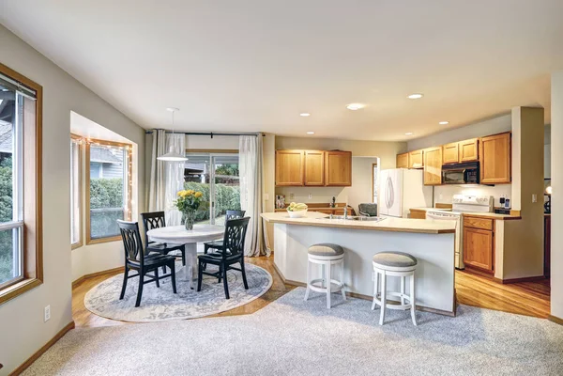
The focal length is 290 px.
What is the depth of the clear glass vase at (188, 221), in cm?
390.6
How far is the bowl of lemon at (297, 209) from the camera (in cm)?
412.1
